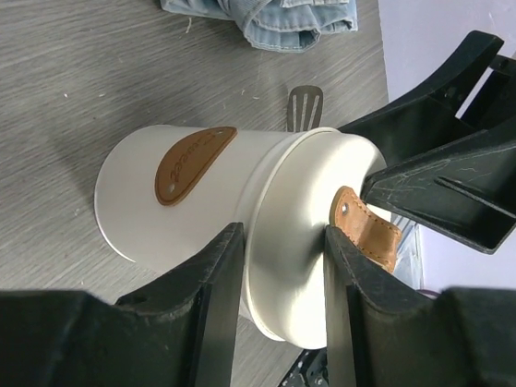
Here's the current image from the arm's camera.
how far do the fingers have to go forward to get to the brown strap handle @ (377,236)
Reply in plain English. Along where the gripper points, the separation between its tips and the brown strap handle @ (377,236) is 0.9 cm.
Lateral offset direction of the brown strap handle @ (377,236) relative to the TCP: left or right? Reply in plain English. To center on the brown strap handle @ (377,236), the arm must translate right.
